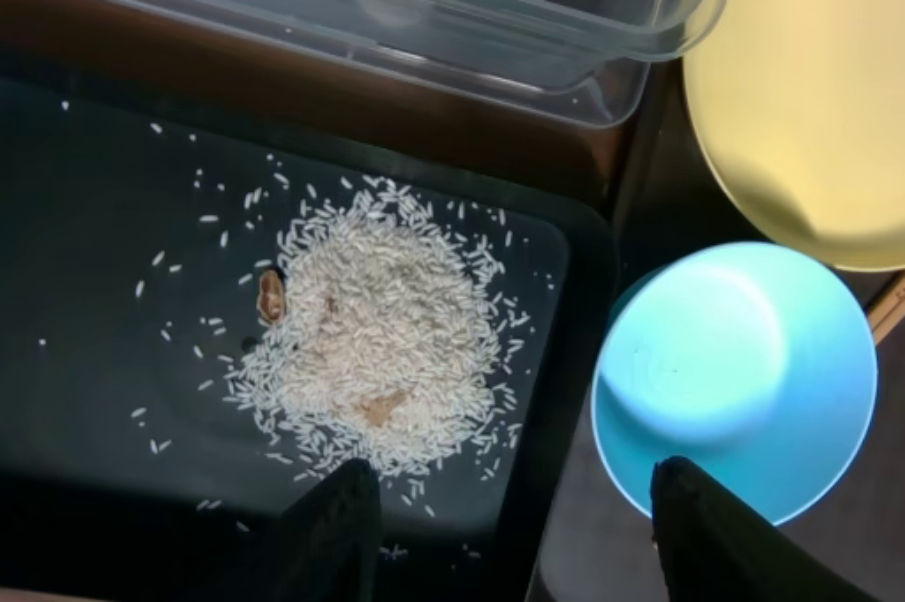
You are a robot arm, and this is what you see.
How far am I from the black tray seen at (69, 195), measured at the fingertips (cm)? 22.8 cm
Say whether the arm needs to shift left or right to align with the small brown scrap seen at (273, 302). left
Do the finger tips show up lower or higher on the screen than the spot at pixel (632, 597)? higher
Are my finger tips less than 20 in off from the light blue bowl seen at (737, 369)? yes
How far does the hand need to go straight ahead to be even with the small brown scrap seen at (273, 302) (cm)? 14.2 cm
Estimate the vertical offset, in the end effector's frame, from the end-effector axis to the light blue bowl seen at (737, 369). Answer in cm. down by 8.3 cm
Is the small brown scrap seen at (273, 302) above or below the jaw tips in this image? above
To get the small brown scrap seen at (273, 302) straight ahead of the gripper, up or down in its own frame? down
